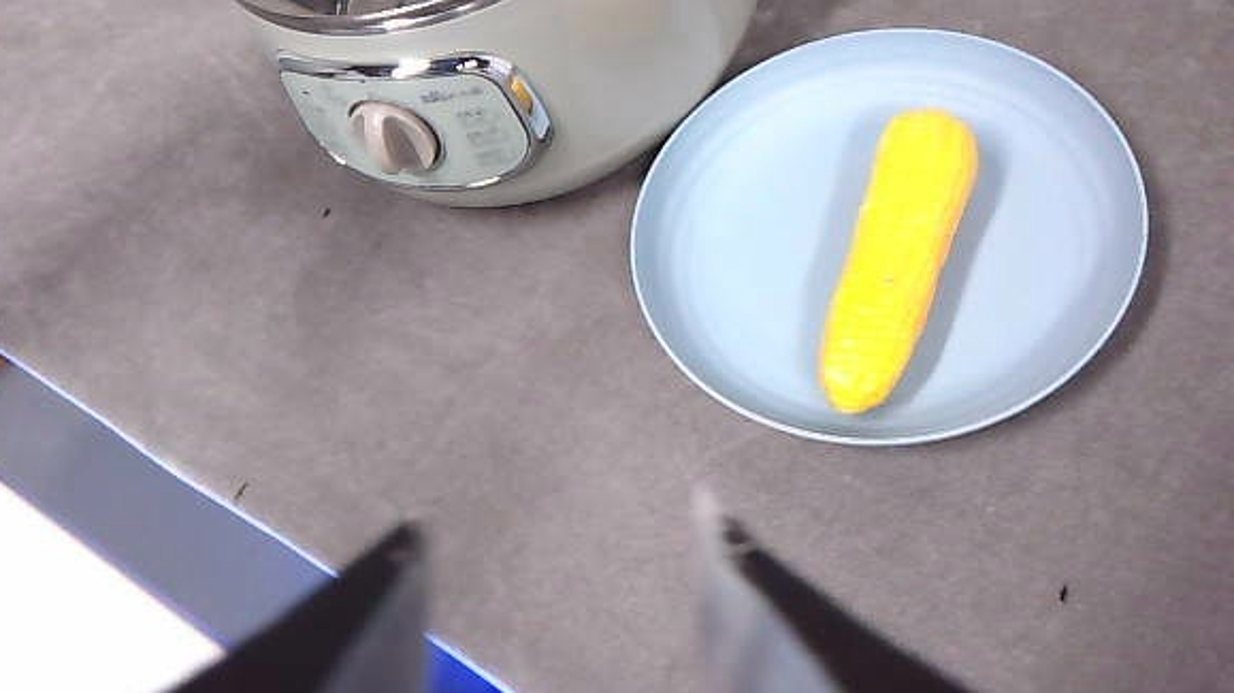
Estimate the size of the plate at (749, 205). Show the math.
Real size ~ 19.9 cm
Opposite edges: (631, 237), (1145, 237)
Size in pixels = 1145 - 631 = 514 px
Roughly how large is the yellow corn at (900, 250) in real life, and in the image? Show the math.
Real size ~ 12.9 cm
Opposite edges: (851, 413), (942, 111)
Size in pixels = sqrt((942 - 851)**2 + (413 - 111)**2) = 315 px
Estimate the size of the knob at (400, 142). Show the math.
Real size ~ 3.6 cm
Opposite edges: (371, 100), (420, 170)
Size in pixels = sqrt((420 - 371)**2 + (170 - 100)**2) = 85 px
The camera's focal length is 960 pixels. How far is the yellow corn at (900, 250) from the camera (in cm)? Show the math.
Distance from the camera = focal length * real size / size in pixels = 960 * 12.9 / 315 = 39.3 cm
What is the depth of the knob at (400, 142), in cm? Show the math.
Distance from the camera = focal length * real size / size in pixels = 960 * 3.6 / 85 = 40.7 cm
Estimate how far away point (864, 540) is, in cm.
36.0
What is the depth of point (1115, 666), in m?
0.318
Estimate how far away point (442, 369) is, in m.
0.451
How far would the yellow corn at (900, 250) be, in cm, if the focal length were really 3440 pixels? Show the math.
Distance from the camera = focal length * real size / size in pixels = 3440 * 12.9 / 315 = 140.9 cm
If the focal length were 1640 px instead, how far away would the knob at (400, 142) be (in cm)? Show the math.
Distance from the camera = focal length * real size / size in pixels = 1640 * 3.6 / 85 = 69.5 cm
